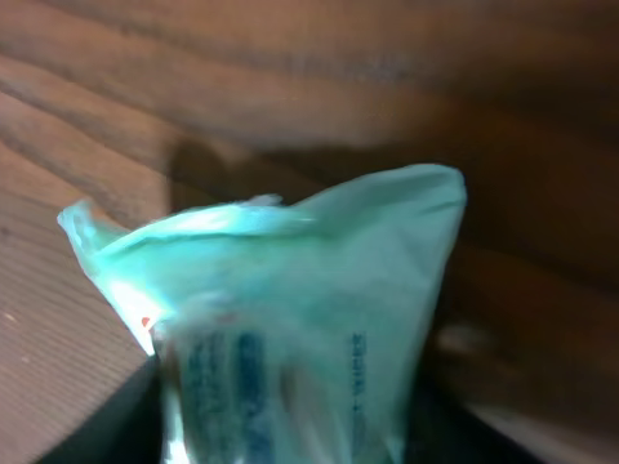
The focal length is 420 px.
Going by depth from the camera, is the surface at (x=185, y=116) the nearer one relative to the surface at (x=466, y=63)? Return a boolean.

False

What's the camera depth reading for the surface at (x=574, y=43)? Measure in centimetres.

Approximately 7.4 centimetres

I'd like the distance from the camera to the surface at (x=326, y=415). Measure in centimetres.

Approximately 7.9 centimetres

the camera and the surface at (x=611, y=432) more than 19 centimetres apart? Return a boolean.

False

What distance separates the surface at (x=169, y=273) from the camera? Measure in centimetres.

Approximately 9.1 centimetres

